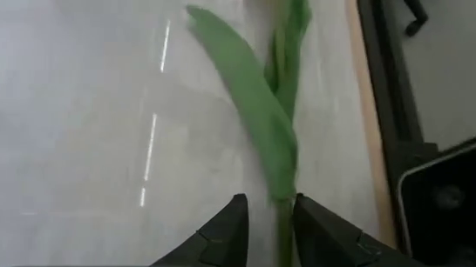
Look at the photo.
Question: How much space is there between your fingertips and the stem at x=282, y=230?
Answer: 1.0 cm.

